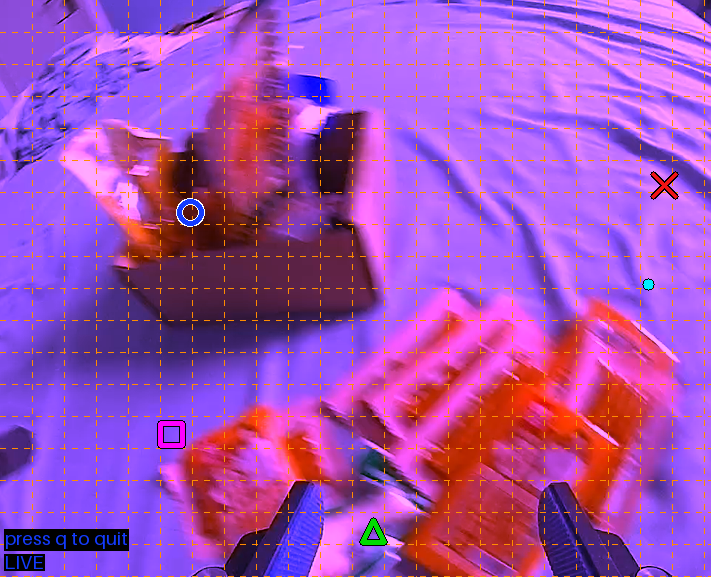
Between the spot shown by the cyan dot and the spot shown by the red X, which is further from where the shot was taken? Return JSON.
{"answer": "spot shown by the red X"}
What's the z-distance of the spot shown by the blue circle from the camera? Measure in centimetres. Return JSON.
{"answer_cm": 31.8}
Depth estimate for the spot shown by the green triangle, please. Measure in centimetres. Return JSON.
{"answer_cm": 22.3}
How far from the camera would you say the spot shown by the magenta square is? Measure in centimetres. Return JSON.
{"answer_cm": 28.9}
